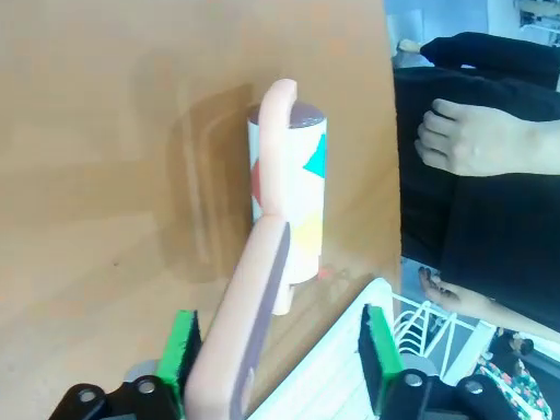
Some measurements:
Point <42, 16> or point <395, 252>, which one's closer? point <42, 16>
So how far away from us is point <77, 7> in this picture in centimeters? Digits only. 13.4
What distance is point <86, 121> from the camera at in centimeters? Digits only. 15.8
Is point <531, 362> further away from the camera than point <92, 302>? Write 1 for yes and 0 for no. 1
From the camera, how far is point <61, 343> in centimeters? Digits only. 18.1
